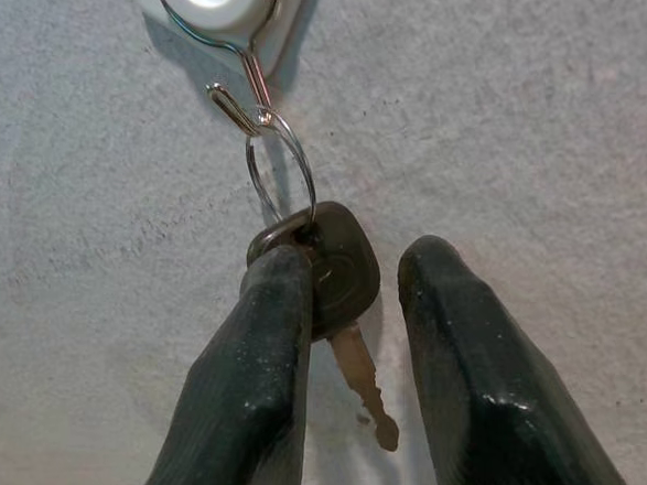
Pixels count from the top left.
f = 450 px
Looking at this photo, is the dark-headed key seen at x=340, y=276 farther from the camera than pixel x=256, y=17? yes
What's the depth of pixel x=90, y=246 in this frame, in millimetres? around 157 mm
From the camera, how far is the key blade seen at x=367, y=398, in millimetres? around 135 mm
Next, the distance between the dark-headed key seen at x=340, y=276 and the key blade seen at x=367, y=398. Measure in millimetres. around 44 mm
Estimate how far from the lens pixel x=309, y=224 is. Measure in millimetres. around 118 mm
Verify: pixel x=127, y=157 has smaller depth from the camera than pixel x=574, y=289. no
What's the z-distance of pixel x=355, y=152 from the camera, in millimetres? around 108 mm
Say the depth of pixel x=480, y=76. Measure in millimetres. around 92 mm
